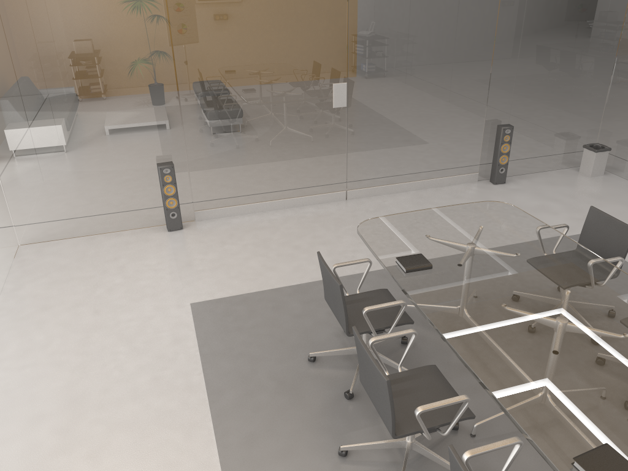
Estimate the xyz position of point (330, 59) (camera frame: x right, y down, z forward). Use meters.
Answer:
(0.16, -1.78, 5.48)

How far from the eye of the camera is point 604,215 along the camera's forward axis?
3913 millimetres

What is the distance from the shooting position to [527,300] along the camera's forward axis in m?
3.08

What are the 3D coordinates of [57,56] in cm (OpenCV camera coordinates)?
(-224, -157, 476)

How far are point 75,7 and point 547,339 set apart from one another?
14.7 ft

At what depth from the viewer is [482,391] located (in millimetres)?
3449

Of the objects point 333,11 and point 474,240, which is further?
point 333,11

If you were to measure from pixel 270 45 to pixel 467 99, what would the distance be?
2354 mm

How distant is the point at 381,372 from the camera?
245cm

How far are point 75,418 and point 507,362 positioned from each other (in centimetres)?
254

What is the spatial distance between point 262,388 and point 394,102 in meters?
3.60

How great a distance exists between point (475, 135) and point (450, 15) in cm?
141

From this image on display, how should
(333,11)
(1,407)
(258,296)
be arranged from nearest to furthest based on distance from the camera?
1. (1,407)
2. (258,296)
3. (333,11)

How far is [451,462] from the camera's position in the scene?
6.87ft

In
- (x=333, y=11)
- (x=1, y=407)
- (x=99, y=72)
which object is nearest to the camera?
(x=1, y=407)

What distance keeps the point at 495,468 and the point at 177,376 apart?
80.4 inches

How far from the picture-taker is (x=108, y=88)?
197 inches

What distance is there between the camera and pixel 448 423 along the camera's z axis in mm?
2673

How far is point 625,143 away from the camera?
6.57 meters

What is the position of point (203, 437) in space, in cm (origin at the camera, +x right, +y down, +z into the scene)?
(-64, 118, 317)

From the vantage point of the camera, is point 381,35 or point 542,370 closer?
point 542,370

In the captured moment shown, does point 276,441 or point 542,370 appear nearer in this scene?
point 542,370

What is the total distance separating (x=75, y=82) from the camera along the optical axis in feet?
16.1
